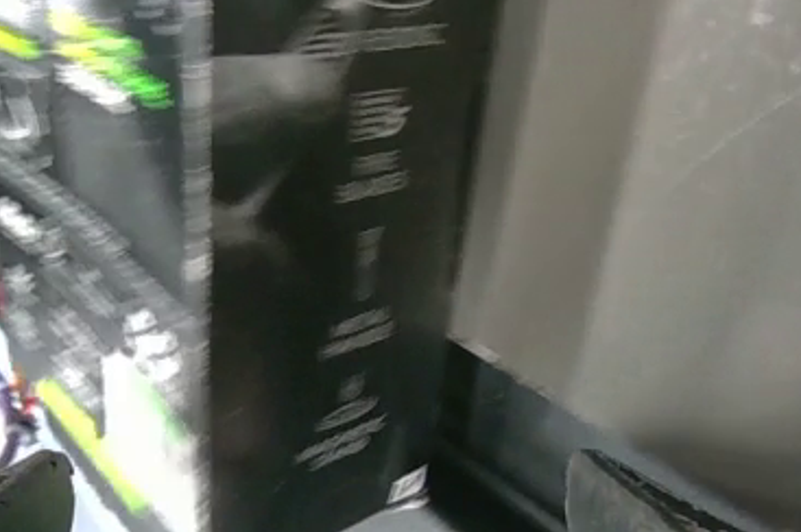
1. In gripper-forward terms, how far away is the black box located at column 225, row 18 from the tips in meters? Format: JSON
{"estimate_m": 0.016}
2. how much left or right till im lined up with the black box located at column 225, row 18
Answer in meters. Format: JSON Use signs: + is right.
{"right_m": -0.010}
